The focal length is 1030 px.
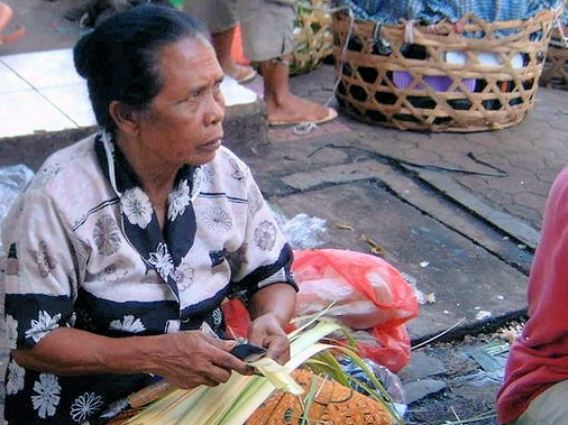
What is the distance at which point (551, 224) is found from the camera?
8.89ft

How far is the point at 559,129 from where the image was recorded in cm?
603

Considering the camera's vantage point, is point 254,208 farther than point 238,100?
No

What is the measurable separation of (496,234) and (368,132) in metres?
1.33

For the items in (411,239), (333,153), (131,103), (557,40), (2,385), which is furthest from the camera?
(557,40)

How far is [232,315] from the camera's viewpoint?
3178 millimetres

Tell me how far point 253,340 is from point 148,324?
0.83 feet

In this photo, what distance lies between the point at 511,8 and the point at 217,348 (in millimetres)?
3753

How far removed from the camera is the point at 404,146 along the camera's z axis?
18.5 ft

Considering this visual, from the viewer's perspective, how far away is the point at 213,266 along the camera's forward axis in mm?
2583

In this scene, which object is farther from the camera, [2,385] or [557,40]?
[557,40]

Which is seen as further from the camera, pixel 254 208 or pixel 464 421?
pixel 464 421

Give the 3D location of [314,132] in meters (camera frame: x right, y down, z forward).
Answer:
(0.17, -0.44, 5.78)

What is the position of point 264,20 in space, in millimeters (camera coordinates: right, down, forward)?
(-106, -988, 5412)

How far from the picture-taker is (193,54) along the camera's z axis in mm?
2310

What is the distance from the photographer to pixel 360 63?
5.78 m

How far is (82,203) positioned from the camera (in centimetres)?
232

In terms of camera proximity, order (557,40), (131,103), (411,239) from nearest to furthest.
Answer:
(131,103), (411,239), (557,40)

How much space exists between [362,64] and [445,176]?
90 cm

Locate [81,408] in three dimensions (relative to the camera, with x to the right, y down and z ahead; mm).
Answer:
(-487, 473, 2431)

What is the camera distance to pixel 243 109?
5.27 m

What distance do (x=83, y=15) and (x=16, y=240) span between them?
174 inches

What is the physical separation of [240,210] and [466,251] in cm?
215
